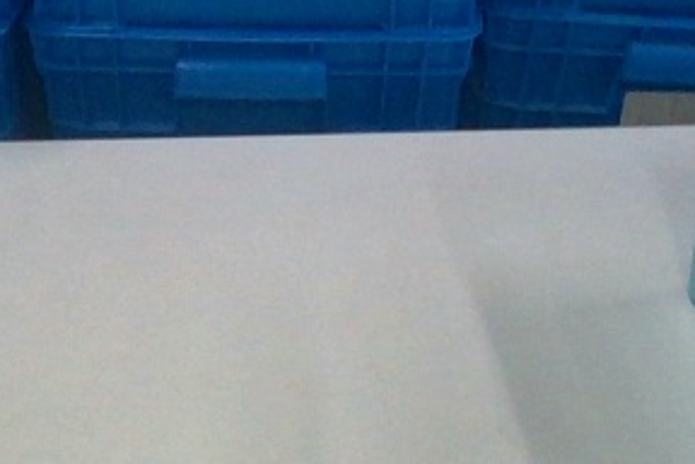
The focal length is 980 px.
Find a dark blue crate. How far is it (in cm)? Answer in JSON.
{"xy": [114, 83], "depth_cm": 67.5}
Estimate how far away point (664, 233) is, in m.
0.543
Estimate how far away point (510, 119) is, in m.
0.732
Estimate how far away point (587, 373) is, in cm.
44.6
